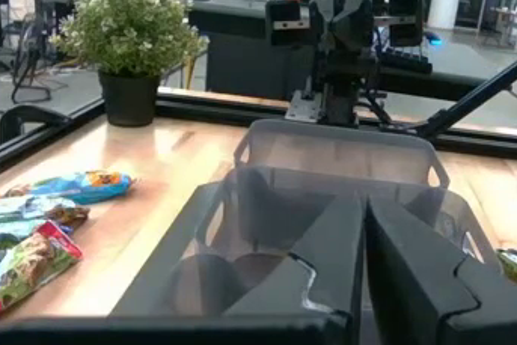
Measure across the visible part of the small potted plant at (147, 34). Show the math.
Actual size ≈ 15.0 cm
Opposite edges: (97, 69), (184, 9)
Apparent size = √((184 - 97)² + (69 - 9)²) = 106 px
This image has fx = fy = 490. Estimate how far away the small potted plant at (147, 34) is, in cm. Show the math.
Distance from the camera = focal length · actual size / apparent size = 490 · 15.0 / 106 = 69.3 cm
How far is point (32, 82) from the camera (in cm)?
303.3
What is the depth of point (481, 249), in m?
0.42
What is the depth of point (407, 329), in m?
0.07
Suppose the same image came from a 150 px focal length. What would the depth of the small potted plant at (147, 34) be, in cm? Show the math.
Distance from the camera = focal length · actual size / apparent size = 150 · 15.0 / 106 = 21.2 cm
